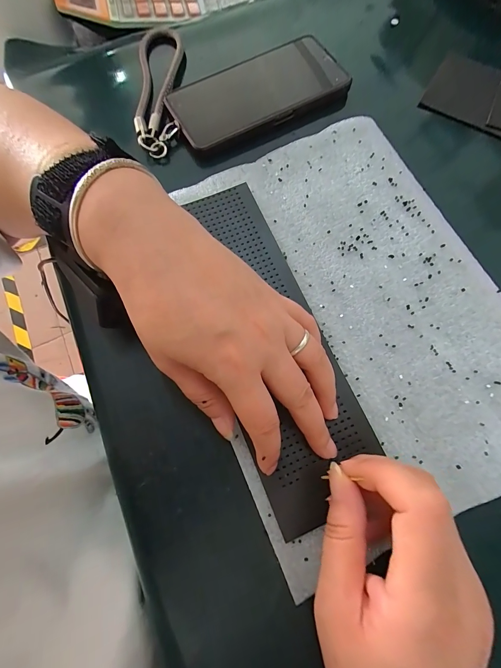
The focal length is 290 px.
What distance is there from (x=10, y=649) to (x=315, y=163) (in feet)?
1.253

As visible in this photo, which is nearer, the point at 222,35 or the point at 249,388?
the point at 249,388

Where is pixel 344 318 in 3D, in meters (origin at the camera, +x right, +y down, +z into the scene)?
(0.072, -0.012, 0.224)

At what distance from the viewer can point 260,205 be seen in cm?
25.2

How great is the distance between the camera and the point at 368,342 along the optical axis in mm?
218

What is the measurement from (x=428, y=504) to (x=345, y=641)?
72mm

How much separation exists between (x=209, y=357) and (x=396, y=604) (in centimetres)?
12.9

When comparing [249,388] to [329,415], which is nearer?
[249,388]

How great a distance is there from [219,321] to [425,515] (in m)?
0.119

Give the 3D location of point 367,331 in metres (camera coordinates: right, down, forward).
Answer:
(0.087, -0.002, 0.220)

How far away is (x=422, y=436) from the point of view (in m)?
0.200

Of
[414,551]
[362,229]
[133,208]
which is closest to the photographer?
[414,551]

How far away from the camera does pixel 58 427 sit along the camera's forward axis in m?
0.212

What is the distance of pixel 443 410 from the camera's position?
0.202 metres

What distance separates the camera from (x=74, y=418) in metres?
0.223

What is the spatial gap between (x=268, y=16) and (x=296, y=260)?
31.1 cm

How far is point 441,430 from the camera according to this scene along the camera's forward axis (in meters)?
0.199

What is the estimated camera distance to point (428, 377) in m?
0.208

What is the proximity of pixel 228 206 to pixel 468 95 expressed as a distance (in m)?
0.260

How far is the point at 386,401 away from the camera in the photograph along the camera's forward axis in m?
0.207

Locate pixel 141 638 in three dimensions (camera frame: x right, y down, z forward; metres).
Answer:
(-0.067, 0.188, 0.181)

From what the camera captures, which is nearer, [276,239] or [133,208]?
[133,208]

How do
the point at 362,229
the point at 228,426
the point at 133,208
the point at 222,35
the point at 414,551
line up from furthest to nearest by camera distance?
the point at 222,35 → the point at 362,229 → the point at 228,426 → the point at 133,208 → the point at 414,551
